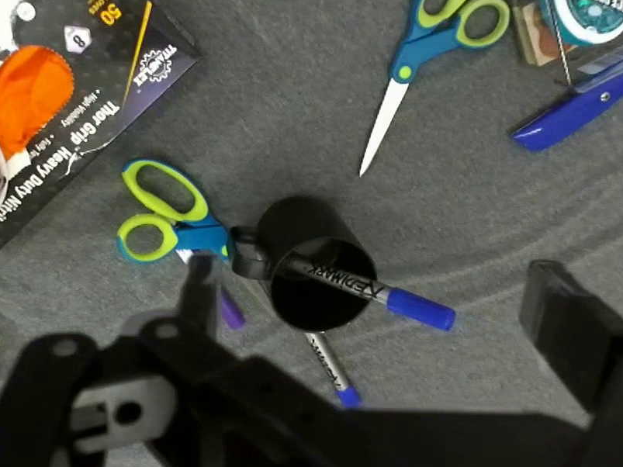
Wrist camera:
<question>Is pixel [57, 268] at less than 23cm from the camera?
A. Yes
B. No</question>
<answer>B</answer>
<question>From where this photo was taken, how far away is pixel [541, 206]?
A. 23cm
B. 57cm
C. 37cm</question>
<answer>B</answer>
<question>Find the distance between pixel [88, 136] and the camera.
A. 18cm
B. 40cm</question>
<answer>B</answer>
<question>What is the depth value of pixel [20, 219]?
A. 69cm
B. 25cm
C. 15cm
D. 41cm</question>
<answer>D</answer>
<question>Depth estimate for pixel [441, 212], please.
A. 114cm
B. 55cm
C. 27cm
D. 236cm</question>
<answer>B</answer>
